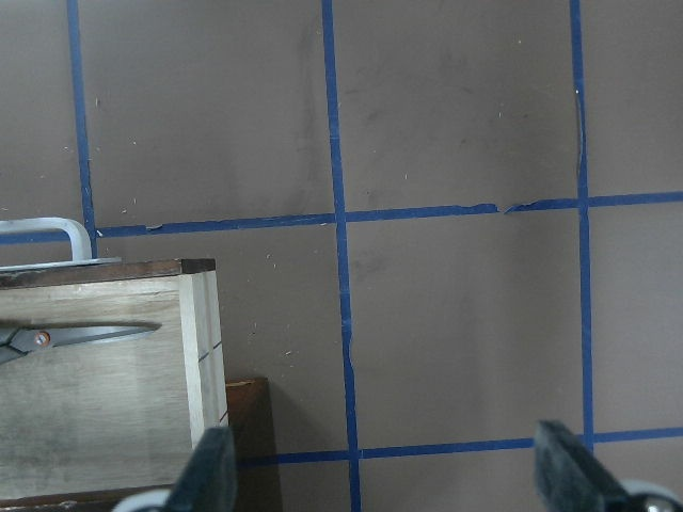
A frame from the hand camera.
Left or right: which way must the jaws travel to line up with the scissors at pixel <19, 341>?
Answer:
left
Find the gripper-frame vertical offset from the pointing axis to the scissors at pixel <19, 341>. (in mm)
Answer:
down: 22
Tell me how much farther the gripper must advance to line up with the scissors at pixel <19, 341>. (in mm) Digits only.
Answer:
187
